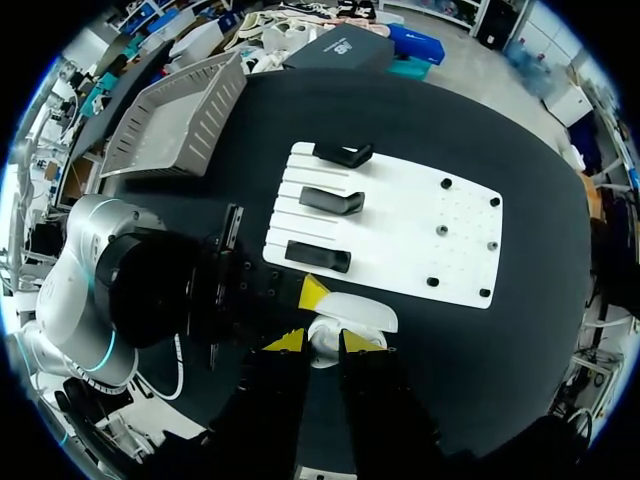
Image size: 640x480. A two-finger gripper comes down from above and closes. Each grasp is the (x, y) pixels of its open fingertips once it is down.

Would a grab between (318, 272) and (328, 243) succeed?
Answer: Yes

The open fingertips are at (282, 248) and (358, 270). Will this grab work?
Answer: Yes

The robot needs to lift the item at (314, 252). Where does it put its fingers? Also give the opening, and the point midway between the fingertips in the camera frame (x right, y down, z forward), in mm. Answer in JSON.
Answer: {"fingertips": [[316, 275], [324, 237]], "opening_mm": 42, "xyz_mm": [-5, 6, 230]}

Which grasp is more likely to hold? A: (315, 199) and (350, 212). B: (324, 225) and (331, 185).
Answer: B

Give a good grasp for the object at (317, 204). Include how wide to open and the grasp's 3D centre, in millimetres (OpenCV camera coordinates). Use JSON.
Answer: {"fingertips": [[328, 223], [336, 187]], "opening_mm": 43, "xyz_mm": [9, -51, 232]}

